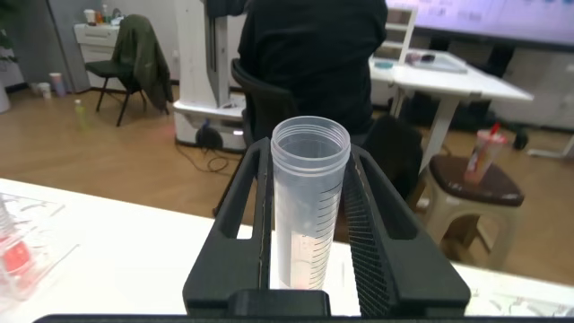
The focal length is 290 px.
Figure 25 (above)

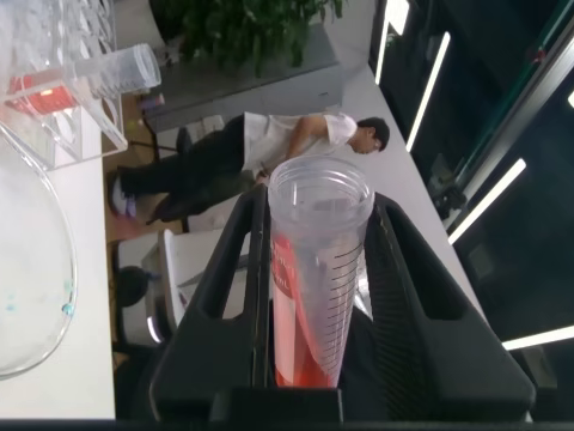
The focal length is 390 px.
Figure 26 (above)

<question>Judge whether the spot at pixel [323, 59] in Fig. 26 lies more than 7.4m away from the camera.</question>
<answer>no</answer>
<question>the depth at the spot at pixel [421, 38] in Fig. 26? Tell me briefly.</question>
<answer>About 5.27m.</answer>
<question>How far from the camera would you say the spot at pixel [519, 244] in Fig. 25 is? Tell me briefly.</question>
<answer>Roughly 1.48m from the viewpoint.</answer>
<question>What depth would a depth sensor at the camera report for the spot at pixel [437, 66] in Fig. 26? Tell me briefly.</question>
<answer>Roughly 5.00m.</answer>
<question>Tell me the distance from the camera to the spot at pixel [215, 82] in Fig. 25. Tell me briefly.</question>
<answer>Maybe 1.90m.</answer>
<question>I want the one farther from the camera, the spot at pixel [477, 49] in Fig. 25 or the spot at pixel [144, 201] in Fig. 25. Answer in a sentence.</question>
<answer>My answer is the spot at pixel [477, 49] in Fig. 25.</answer>
